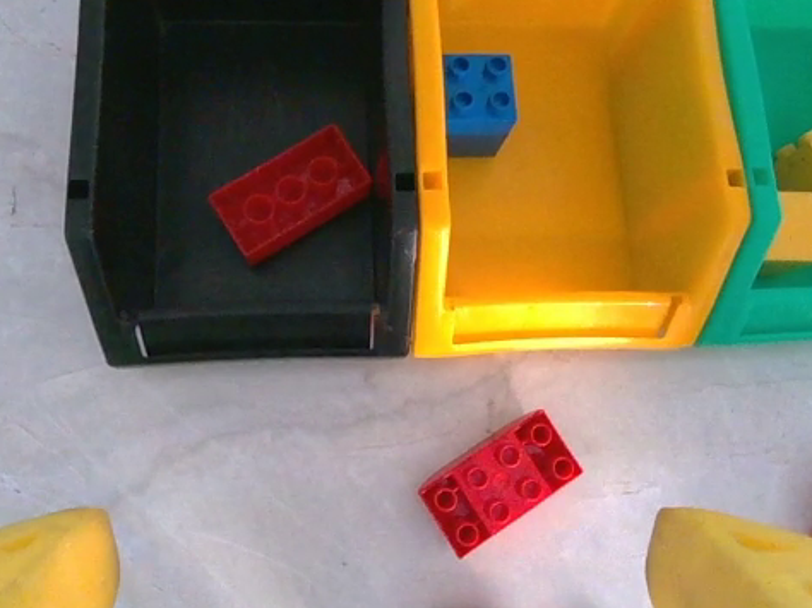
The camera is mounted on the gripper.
Moving the blue brick seen at (x=478, y=103) horizontally to reach the black bin seen at (x=113, y=136): right or left?
left

Hey, is the green bin seen at (x=730, y=84) off to the left of your fingertips?
no

From the wrist camera's view, toward which side should the yellow bin seen at (x=576, y=247) be moved to get in line with the gripper?
left

Keeping the black bin seen at (x=113, y=136) where it is, which way must the red brick seen at (x=292, y=192) be moved to reach it, right or left?
left

